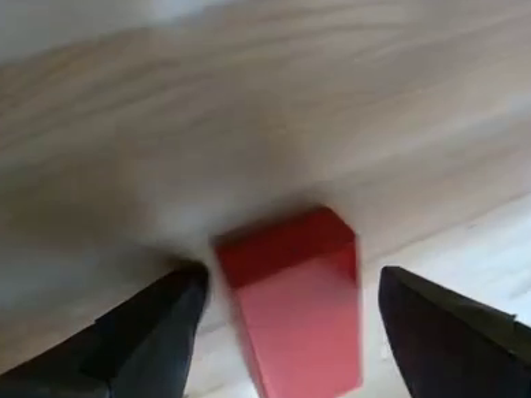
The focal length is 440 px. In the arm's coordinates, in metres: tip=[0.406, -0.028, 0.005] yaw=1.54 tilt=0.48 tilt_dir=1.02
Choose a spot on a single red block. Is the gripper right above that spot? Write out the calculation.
Single red block: pixel (294, 309)
Going straight down, the gripper lands at: (295, 285)
Offset right in the picture: about -0.002 m
Offset up in the picture: about -0.003 m
Picture right, in the arm's axes = (cos(yaw), sin(yaw)) = (cos(1.54), sin(1.54)) = (0.031, 1.000)
Picture up, in the arm's axes = (-sin(yaw), cos(yaw)) = (-1.000, 0.031)
Move = offset right * picture right + offset up * picture up = -0.002 * (0.031, 1.000) + (-0.003) * (-1.000, 0.031) = (0.003, -0.002) m
Goal = tip + move = (0.406, -0.028) + (0.003, -0.002) = (0.409, -0.030) m
Length of the move = sqrt(0.003^2 + (-0.002)^2) = 0.004 m
Lined up (within 0.02 m)? 0.004 < 0.02, so yes
